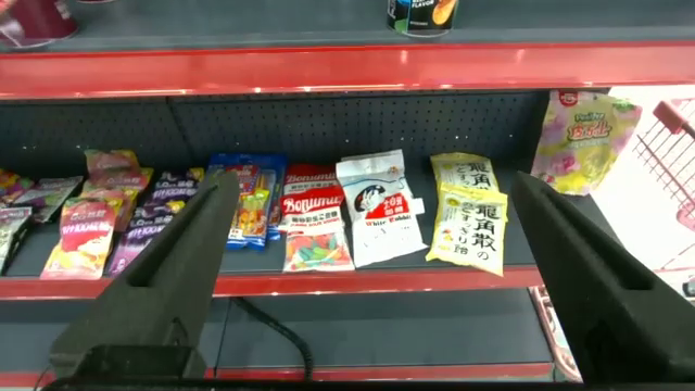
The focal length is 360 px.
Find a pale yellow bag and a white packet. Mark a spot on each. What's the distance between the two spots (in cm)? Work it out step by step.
Pale yellow bag: pixel (588, 137), depth ≈ 69.1 cm
White packet: pixel (374, 206), depth ≈ 68.3 cm
Gap across the image ≈ 44.0 cm
Depth gap = 69.1 - 68.3 = 0.8 cm
Straight-line distance = √(gap across the image² + depth gap²) = √(44.0² + 0.8²) = 44.0 cm
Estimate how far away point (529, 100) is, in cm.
72.3
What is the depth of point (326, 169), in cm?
79.3
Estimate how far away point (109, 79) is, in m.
0.334
